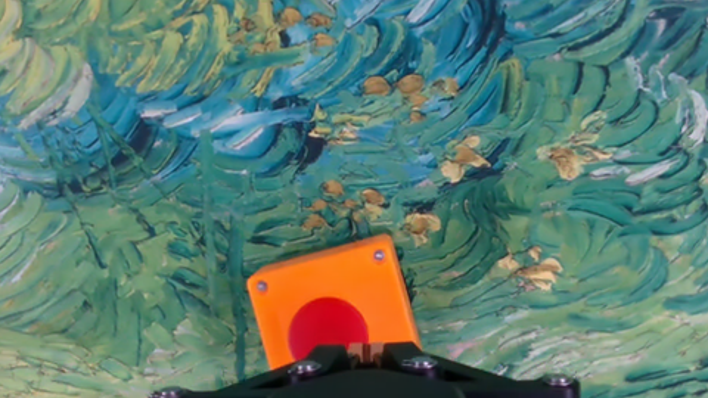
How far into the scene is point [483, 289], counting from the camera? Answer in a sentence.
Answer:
The camera is separated from point [483, 289] by 0.401 m.
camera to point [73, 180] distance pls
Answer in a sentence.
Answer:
The distance between the lens and point [73, 180] is 0.417 m.
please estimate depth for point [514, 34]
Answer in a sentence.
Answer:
The z-distance from the camera to point [514, 34] is 0.388 m.
